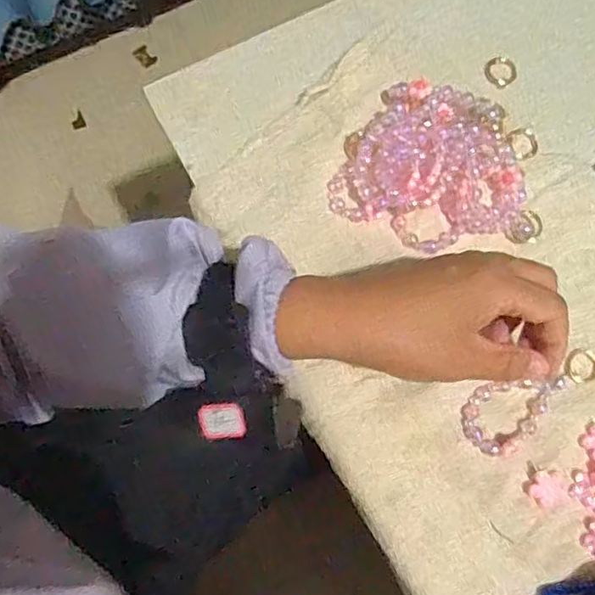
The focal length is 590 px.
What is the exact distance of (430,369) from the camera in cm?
31.0

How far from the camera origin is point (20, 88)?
1126 mm

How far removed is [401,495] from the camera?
0.354 m

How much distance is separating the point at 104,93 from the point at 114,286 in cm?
93.9

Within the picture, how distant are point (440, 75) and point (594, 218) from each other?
0.500ft

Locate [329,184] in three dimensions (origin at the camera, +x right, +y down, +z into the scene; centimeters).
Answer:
(2.4, -7.6, 42.0)

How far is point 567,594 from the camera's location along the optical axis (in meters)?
0.323

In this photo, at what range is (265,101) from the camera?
0.445m

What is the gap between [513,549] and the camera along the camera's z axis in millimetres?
338

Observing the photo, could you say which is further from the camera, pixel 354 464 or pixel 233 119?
pixel 233 119

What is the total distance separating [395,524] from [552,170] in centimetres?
27.0

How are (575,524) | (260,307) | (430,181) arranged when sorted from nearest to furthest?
1. (260,307)
2. (575,524)
3. (430,181)

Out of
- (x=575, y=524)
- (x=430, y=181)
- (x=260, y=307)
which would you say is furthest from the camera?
(x=430, y=181)

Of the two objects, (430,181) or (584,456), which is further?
(430,181)

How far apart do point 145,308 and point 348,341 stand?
0.105 meters

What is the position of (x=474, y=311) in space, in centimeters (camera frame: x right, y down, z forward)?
(9.2, 0.8, 30.0)

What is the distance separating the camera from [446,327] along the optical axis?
0.980 ft

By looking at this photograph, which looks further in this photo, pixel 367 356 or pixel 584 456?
pixel 584 456

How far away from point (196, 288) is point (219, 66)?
0.216 meters

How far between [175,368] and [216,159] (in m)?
0.171

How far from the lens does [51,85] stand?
3.711ft

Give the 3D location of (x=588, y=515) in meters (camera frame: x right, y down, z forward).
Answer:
(0.181, 0.136, 0.340)

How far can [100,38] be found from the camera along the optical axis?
110.0 centimetres
